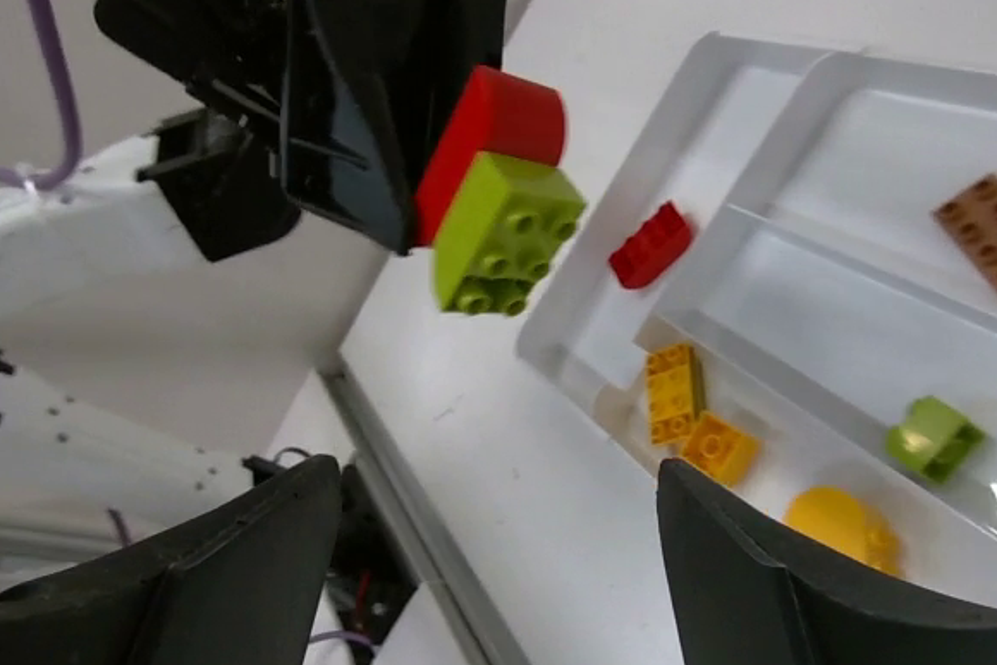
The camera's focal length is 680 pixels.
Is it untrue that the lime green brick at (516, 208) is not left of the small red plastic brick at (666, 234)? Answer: yes
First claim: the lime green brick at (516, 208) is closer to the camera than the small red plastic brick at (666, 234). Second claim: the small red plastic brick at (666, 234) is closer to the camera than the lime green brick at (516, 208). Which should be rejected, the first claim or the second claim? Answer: the second claim
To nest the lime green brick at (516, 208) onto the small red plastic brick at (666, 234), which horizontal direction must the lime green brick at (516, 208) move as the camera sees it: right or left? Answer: right
